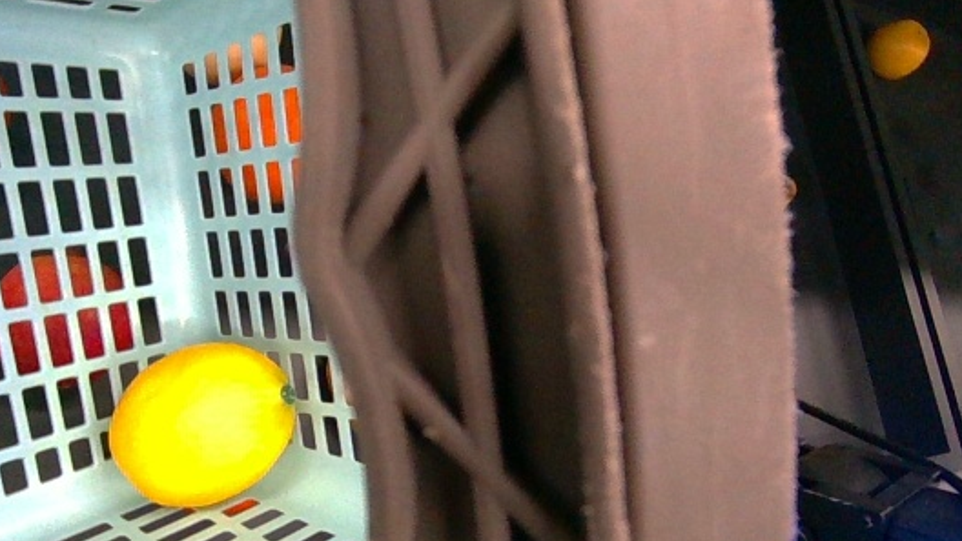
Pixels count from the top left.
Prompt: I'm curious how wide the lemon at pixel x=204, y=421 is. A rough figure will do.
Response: 73 mm

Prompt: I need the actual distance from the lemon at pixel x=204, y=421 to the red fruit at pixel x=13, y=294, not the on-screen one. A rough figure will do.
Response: 86 mm

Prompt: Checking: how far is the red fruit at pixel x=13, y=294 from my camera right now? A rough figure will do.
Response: 275 mm

